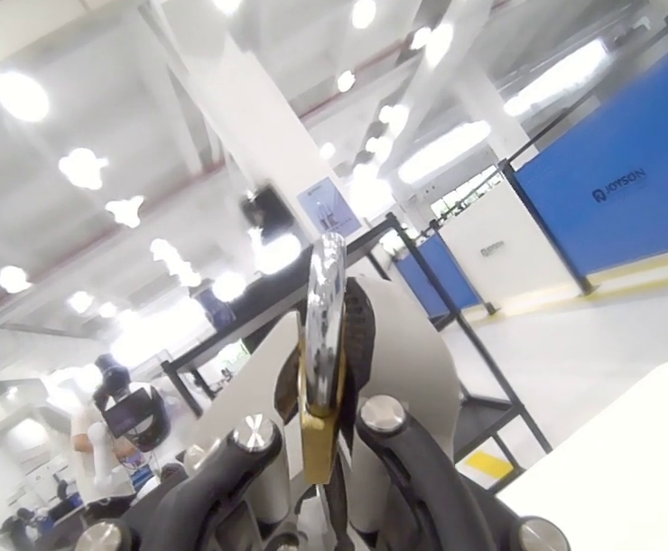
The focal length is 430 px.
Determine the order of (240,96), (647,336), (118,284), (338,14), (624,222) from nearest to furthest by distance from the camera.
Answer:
(647,336) → (624,222) → (240,96) → (338,14) → (118,284)

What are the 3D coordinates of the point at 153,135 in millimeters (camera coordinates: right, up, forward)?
(-1923, 1494, 4762)

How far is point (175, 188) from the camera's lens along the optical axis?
569.5cm

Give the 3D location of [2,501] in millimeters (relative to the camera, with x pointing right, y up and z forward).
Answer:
(-3844, -2585, 4614)

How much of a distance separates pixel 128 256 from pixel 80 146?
2.043 m

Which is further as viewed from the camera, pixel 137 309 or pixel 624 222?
pixel 137 309

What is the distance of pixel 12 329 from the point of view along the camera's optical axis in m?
5.786

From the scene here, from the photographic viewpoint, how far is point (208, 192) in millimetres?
6050

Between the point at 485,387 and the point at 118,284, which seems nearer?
the point at 485,387

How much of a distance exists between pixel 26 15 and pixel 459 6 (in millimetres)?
4310

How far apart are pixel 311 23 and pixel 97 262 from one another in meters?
3.921

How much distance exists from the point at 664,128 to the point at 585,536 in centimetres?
235.2

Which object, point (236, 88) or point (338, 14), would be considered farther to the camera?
point (338, 14)

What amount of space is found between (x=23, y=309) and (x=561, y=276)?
627.4cm

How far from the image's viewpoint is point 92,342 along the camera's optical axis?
640.5 centimetres

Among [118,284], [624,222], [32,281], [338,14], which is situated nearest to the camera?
[624,222]

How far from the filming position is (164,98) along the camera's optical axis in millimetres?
4408

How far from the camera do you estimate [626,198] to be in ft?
8.059

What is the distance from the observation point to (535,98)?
6.123 m

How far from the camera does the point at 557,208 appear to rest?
2.933m

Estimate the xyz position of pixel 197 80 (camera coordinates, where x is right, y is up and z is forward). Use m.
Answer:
(-1.087, 1.548, 3.578)

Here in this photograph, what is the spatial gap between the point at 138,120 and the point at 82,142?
574mm

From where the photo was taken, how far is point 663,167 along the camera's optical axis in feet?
7.204
